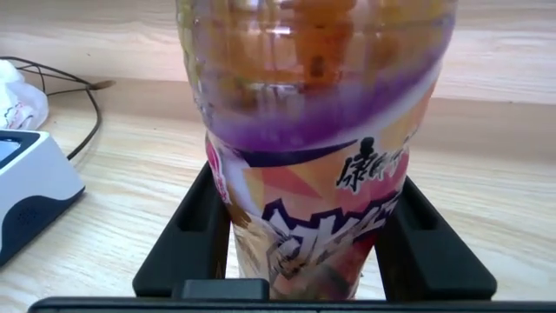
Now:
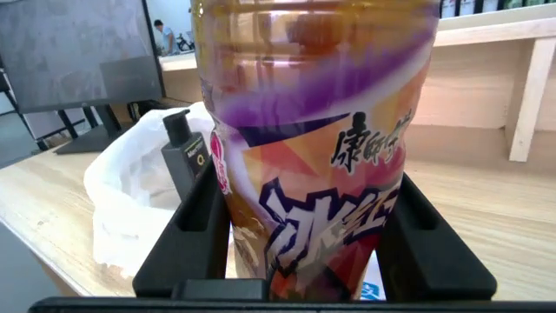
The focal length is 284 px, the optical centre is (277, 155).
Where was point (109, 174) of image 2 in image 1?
out of view
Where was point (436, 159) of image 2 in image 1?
[186, 116]
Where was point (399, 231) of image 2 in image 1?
on the gripper
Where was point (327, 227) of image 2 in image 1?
moved
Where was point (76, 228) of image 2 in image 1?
out of view
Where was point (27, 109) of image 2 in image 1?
out of view
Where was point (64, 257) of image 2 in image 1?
out of view
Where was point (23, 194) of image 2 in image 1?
out of view
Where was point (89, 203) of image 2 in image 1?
out of view
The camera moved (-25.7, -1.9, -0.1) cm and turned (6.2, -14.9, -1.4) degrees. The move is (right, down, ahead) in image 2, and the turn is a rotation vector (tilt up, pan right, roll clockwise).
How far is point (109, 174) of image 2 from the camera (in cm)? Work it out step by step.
Match in image 1: out of view, so can't triangulate
Depth ≈ 39.2 cm
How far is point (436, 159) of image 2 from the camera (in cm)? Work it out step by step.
Match in image 1: (186, 116)
Lens distortion: small
With the camera's turn undone = (186, 116) rotated by (-6.2, 14.9, 1.4) degrees = (264, 147)
Shift in x = 264 − 436 = -172 px
Pixels from centre = 264 − 277 = -13 px
Depth = (focal length × move right − pixels from centre × move ahead) ÷ shift = (284 × (-25.7) − (-13) × (-0.1)) ÷ (-172) = (-7298.8 − 1.3) ÷ (-172) = -7300.1 ÷ (-172) = 42.4 cm
